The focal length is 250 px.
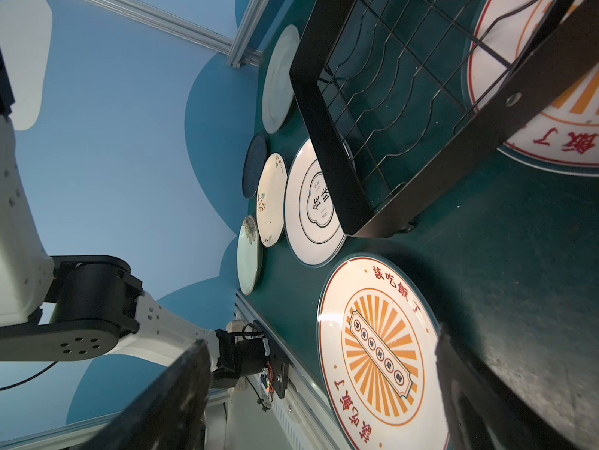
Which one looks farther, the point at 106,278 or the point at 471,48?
the point at 106,278

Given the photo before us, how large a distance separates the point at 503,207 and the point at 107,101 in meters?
0.88

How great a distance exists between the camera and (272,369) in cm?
53.4

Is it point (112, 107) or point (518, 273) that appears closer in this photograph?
point (518, 273)

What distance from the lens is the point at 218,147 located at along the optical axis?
31.70 inches

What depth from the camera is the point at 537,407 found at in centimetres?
16.3

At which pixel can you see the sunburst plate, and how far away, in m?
[382, 304], 0.280 m

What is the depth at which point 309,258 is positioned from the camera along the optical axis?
41.3 cm

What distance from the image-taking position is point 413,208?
0.695 feet

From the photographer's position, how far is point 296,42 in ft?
1.68

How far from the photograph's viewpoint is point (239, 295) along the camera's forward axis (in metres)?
0.83

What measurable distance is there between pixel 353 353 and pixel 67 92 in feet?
2.79

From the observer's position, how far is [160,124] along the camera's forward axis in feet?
2.42

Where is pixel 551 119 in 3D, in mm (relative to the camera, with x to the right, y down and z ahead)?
(164, -64, 149)

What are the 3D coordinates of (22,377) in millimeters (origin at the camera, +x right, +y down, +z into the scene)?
(-634, 324, 657)

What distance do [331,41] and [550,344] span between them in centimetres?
37.8

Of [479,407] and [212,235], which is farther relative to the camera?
[212,235]

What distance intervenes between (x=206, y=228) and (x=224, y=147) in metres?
0.25
